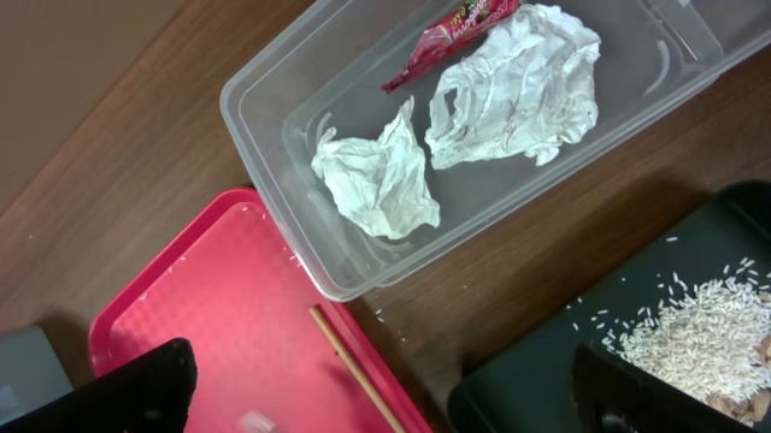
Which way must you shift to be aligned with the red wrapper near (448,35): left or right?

Right.

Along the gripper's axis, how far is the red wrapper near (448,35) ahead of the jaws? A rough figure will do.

0.28 meters.

